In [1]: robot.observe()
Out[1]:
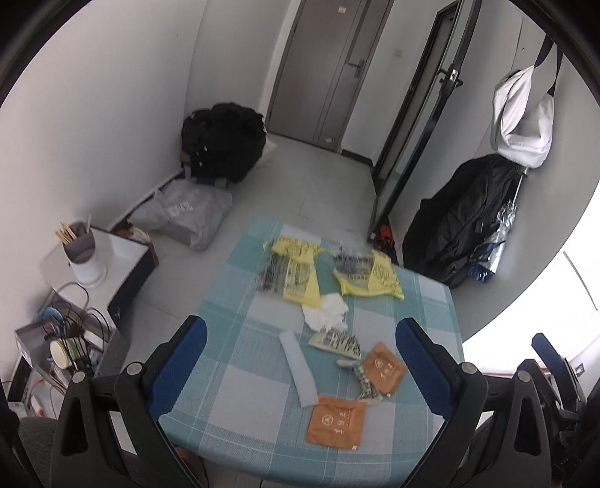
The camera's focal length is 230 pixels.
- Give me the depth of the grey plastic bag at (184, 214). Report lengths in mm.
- It's 805 mm away.
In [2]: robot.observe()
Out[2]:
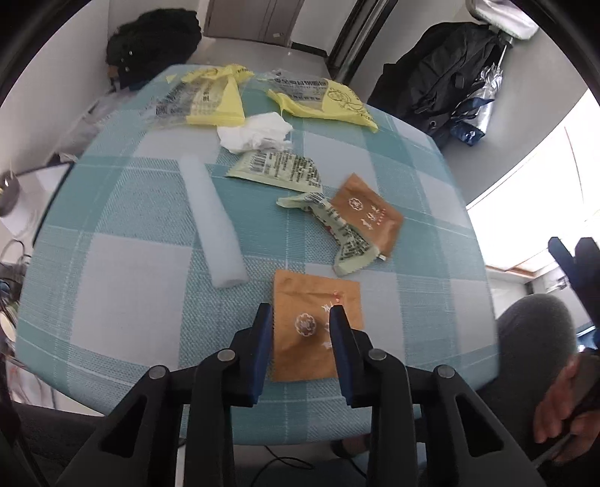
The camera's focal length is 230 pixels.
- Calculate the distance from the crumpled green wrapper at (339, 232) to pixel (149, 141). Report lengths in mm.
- About 173 mm.
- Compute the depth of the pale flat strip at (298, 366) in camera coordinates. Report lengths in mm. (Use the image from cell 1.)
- Roughly 247 mm from the viewpoint.
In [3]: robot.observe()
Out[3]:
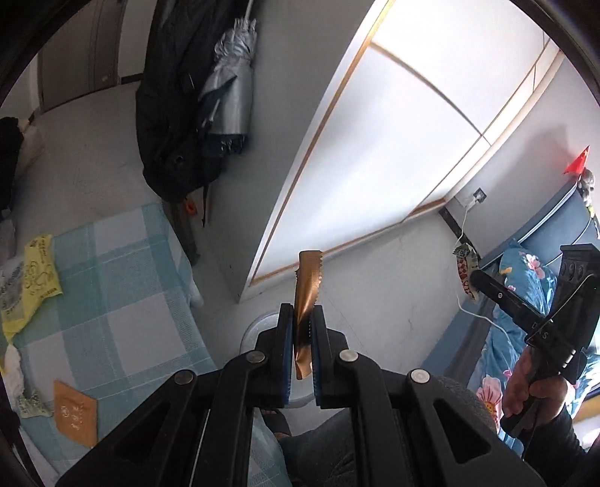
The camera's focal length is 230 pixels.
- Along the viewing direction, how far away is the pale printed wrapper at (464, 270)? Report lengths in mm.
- 189 mm, roughly.
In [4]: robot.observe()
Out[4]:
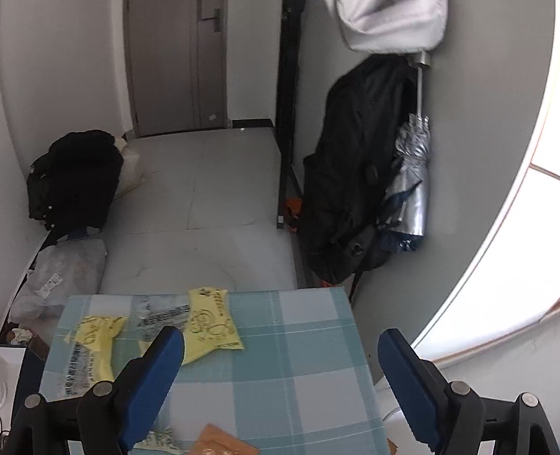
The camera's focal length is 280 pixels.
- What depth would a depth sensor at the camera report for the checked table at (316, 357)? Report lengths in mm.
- It's about 306 mm away.
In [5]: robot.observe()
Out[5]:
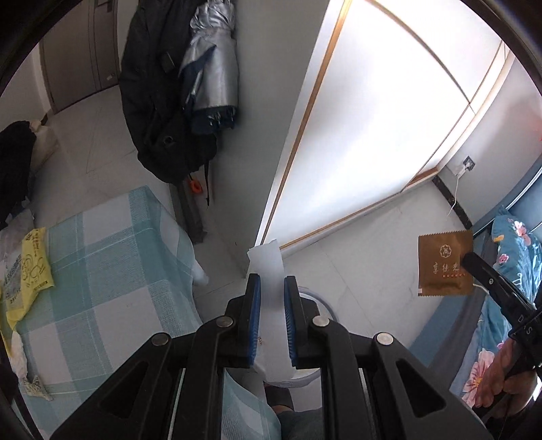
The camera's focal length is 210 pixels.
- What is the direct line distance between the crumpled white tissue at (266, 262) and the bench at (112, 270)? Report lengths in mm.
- About 174 mm, straight-line.
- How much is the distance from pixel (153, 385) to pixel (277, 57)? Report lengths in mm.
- Close to 257 mm.
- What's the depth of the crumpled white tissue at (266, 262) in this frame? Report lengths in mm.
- I'd estimate 118 mm.
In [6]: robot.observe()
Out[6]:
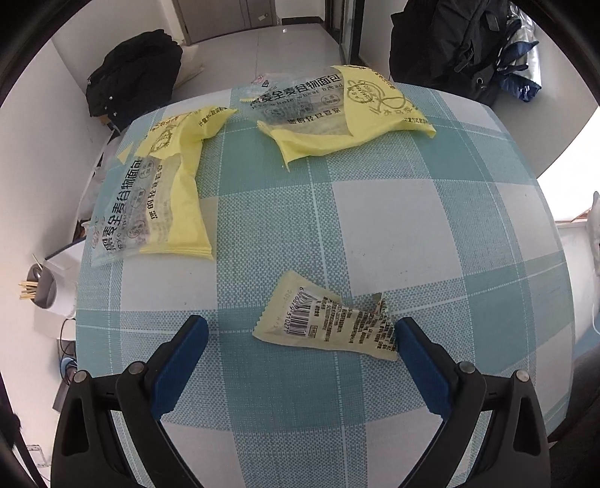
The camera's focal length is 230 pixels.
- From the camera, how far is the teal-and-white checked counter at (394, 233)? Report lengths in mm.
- Estimated at 126 mm.
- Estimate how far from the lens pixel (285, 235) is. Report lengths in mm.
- 128 mm or so.
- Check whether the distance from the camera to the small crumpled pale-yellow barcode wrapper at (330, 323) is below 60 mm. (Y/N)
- N
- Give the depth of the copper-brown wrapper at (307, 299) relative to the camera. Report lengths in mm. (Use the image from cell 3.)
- About 108 mm from the camera.
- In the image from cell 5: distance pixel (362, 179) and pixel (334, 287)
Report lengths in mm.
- Somewhere around 384 mm.
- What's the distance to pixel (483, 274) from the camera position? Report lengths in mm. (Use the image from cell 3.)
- Looks like 174 mm.
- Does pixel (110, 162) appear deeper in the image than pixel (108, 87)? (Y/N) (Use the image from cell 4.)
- N
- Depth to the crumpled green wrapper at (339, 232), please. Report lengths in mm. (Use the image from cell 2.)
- 150 mm.
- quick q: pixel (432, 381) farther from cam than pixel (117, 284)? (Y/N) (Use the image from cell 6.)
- N
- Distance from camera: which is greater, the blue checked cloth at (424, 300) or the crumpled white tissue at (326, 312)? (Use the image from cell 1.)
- The blue checked cloth is further.
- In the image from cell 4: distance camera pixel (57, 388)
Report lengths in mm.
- Estimated at 225 mm.
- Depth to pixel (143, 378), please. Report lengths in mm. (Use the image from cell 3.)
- Depth: 163 mm.
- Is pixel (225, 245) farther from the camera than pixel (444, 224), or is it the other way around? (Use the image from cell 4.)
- pixel (225, 245)
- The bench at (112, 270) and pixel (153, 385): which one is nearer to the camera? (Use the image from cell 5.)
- Pixel (153, 385) is nearer.
